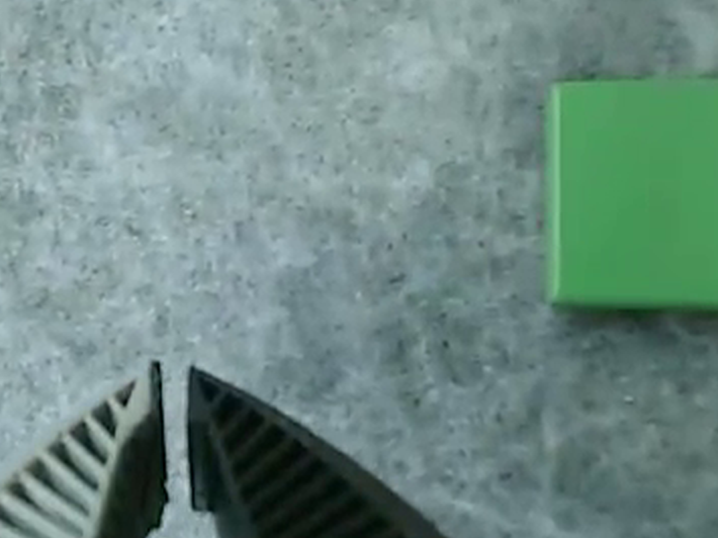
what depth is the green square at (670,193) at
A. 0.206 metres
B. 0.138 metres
B. 0.138 metres
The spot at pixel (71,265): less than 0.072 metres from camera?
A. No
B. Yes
A. No
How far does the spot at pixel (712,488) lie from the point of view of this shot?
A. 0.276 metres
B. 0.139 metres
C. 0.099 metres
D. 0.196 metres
B. 0.139 metres
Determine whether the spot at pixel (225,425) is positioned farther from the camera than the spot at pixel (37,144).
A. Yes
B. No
B. No
